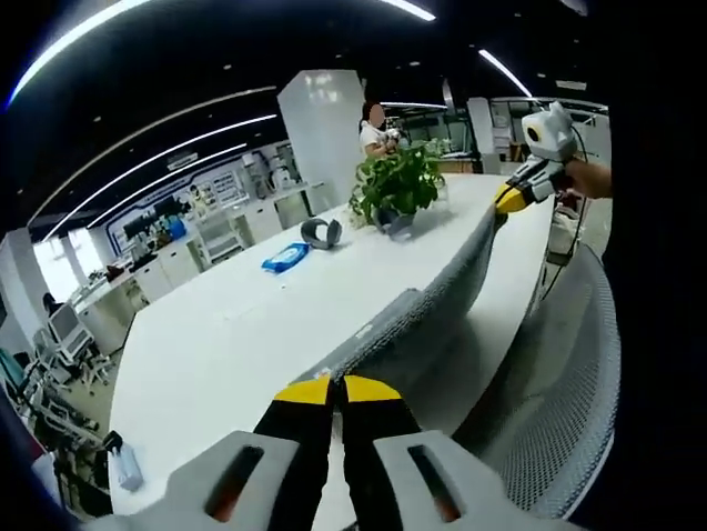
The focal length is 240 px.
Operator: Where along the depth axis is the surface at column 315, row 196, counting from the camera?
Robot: 381.7cm
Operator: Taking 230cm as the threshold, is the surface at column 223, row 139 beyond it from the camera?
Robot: Yes
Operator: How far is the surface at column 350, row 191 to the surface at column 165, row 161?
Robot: 506.0cm
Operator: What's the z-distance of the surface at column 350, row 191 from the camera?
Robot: 346.1cm
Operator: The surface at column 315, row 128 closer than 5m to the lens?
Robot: Yes
